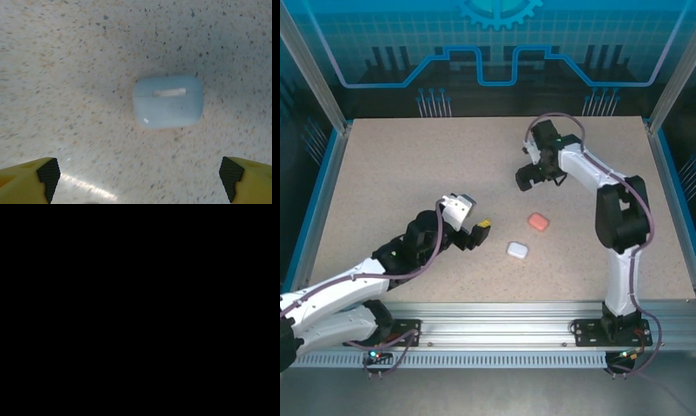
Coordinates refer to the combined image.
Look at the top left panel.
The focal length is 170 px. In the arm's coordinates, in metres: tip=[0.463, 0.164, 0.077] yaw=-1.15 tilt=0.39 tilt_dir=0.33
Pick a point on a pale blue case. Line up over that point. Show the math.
Pale blue case: at (168, 102)
Spot straight below the gripper: (136, 135)
Error right in the image ≈ 0.028 m
Error up in the image ≈ 0.031 m
Image right, in the arm's axes = (cos(yaw), sin(yaw)) = (cos(-1.15), sin(-1.15)) = (0.408, -0.913)
Image up, in the arm's axes = (-sin(yaw), cos(yaw)) = (0.913, 0.408)
Move = error right × image right + error up × image up = 0.028 × (0.408, -0.913) + 0.031 × (0.913, 0.408) = (0.040, -0.013) m
Target = tip + move = (0.463, 0.164) + (0.040, -0.013) = (0.503, 0.151) m
Distance to move = √(0.040² + (-0.013)²) = 0.042 m
Lined up to begin with (within 0.02 m)? 0.042 ≥ 0.02, so no
